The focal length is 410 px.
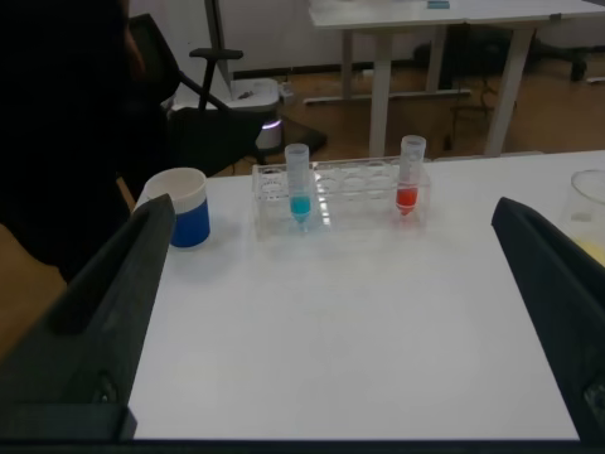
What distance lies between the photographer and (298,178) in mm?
518

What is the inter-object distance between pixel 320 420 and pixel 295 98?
2770 mm

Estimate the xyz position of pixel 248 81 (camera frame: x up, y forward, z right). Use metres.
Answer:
(0.847, 2.361, -0.311)

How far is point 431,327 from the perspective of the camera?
43.6 cm

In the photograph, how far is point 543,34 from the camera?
11.020 ft

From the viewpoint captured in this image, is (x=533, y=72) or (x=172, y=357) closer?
(x=172, y=357)

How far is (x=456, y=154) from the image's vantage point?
2.176m

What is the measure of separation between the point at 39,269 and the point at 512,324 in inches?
68.44

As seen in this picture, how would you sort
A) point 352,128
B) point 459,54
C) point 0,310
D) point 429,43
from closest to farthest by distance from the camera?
point 0,310, point 352,128, point 459,54, point 429,43

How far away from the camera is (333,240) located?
21.88 inches

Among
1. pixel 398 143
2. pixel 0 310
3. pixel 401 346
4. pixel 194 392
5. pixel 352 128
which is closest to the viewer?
pixel 194 392

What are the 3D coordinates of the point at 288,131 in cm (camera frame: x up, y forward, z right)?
(57.8, 247.0, -8.7)

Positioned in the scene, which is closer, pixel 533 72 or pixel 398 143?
pixel 398 143

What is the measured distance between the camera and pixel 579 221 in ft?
1.466

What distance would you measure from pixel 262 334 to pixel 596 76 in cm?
365.8

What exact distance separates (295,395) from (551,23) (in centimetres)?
185.6

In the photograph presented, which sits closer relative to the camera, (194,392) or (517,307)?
(194,392)

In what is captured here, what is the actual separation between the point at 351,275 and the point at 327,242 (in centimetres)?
6.8

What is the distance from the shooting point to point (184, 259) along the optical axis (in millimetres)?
537

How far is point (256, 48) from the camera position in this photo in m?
3.270

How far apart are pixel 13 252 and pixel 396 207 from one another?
175.0cm

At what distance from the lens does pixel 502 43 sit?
3078mm

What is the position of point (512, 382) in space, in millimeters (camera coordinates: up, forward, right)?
(-147, 382, 198)
